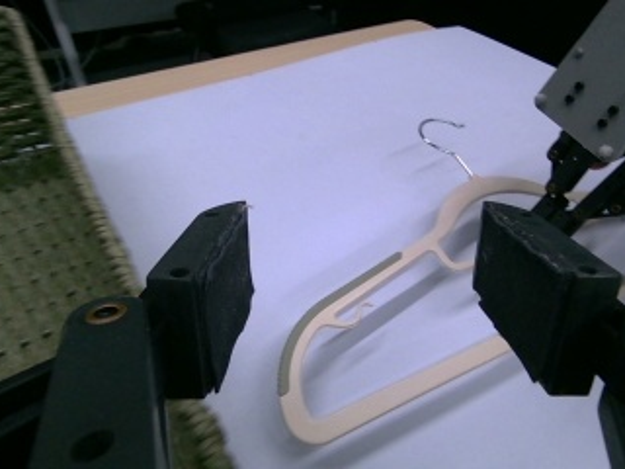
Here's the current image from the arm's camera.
[INFO] the spot at pixel (518, 231) range from camera (centimetres): 9
[INFO] viewer distance to the spot at pixel (235, 356) (centimetres): 26
[INFO] the spot at pixel (375, 383) or the spot at pixel (180, 137) farther away: spot at pixel (180, 137)
[INFO] nearer item, the spot at pixel (612, 393) vs the spot at pixel (172, 141): spot at pixel (612, 393)
